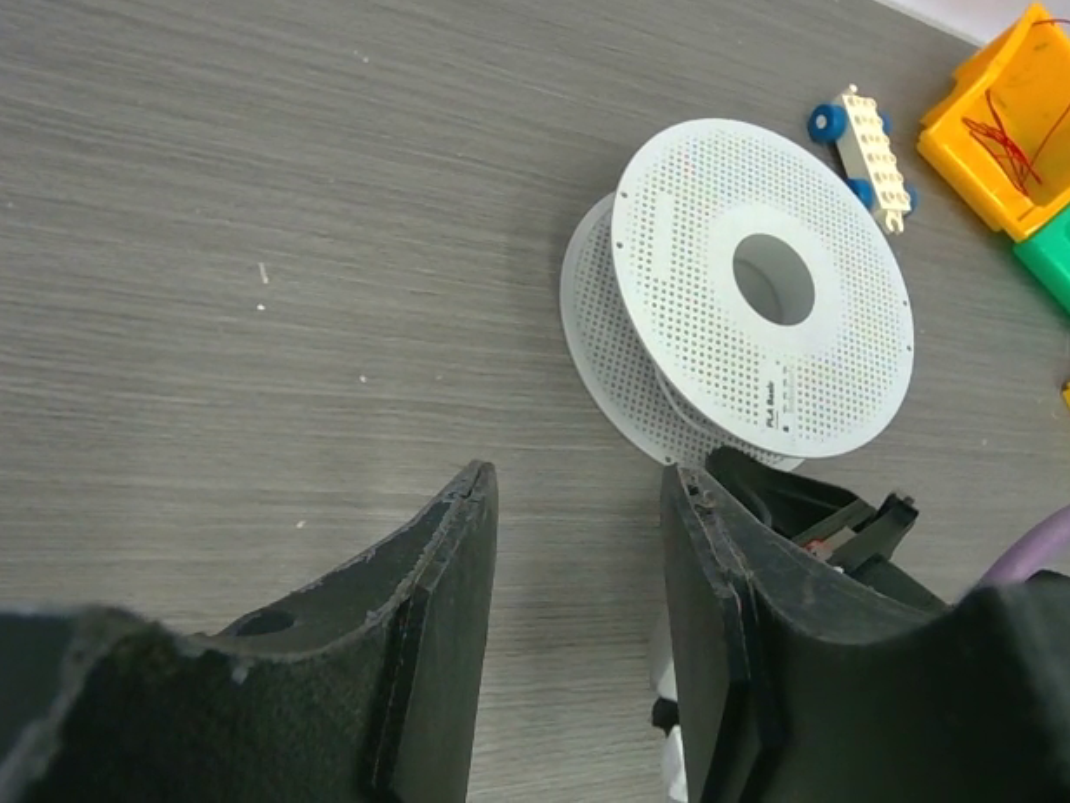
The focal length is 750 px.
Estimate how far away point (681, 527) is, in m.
0.113
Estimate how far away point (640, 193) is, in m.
0.379
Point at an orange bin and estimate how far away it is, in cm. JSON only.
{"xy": [1030, 65], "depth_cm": 65.3}
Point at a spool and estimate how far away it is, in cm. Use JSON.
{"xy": [735, 306], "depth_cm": 38.3}
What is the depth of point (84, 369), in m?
0.304
